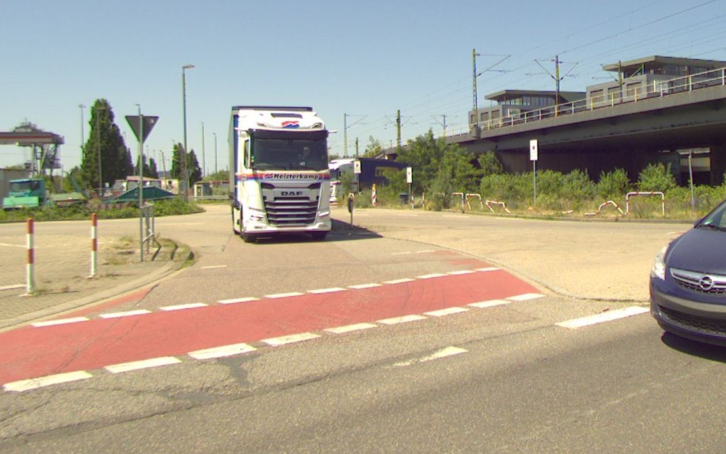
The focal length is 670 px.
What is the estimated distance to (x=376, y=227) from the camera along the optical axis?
81.9 feet

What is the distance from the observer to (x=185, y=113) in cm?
4896

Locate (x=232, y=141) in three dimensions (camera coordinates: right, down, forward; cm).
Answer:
(-416, -267, 2195)

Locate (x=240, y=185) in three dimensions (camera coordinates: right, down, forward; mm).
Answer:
(-3946, -1326, 22300)

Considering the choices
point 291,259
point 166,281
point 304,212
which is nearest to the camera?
point 166,281

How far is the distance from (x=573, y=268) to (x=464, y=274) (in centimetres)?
201

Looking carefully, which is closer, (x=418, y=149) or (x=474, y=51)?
(x=418, y=149)

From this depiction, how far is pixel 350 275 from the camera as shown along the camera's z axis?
11.4 metres

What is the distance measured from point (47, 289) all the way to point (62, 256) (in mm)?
5160

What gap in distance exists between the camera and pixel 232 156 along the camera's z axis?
71.5ft

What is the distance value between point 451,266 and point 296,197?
8215mm

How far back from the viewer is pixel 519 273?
11.0 meters

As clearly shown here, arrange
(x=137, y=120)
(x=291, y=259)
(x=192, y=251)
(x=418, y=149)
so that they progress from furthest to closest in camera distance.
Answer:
(x=418, y=149) > (x=137, y=120) > (x=192, y=251) > (x=291, y=259)

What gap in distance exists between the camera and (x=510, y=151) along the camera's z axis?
70.0 m

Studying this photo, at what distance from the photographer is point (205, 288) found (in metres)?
9.94

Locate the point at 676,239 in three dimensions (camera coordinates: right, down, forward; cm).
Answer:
(297, 12, 618)

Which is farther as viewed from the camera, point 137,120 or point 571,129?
point 571,129

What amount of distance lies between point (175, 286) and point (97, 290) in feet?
3.46

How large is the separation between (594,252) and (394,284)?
6.11 metres

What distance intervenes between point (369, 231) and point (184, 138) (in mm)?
29011

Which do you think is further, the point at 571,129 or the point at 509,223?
the point at 571,129

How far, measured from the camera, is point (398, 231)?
22.9m

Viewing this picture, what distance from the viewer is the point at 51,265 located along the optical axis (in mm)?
13559
